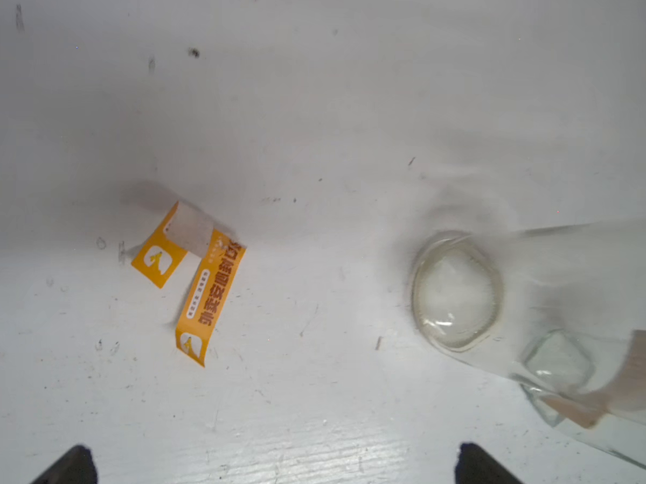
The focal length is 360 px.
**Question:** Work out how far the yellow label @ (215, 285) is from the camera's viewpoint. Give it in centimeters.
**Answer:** It's roughly 19.2 cm from the lens.

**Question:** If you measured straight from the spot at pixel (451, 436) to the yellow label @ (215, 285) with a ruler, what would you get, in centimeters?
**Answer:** They're about 18.3 cm apart.

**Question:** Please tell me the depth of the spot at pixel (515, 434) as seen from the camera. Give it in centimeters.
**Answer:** Looks like 27.2 cm.

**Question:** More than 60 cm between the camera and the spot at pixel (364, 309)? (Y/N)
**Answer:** N

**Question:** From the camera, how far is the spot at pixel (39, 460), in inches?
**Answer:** 6.1 in or so.

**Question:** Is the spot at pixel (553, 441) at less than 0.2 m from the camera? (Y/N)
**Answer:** N

